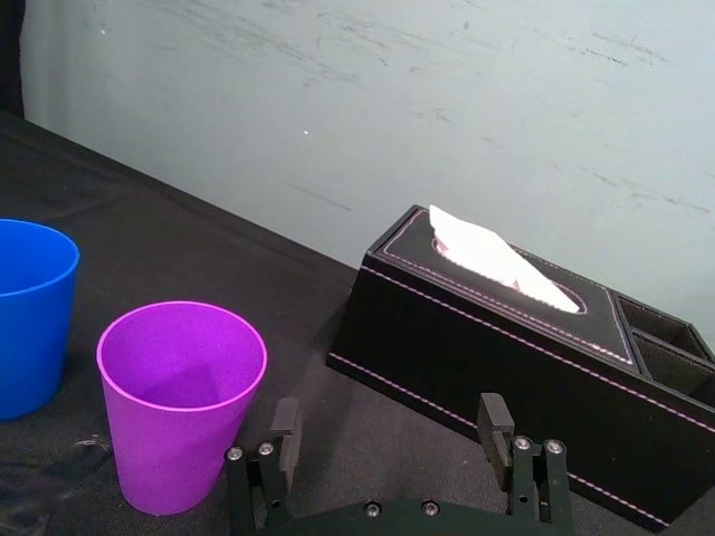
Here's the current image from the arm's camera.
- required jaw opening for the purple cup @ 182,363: 55mm
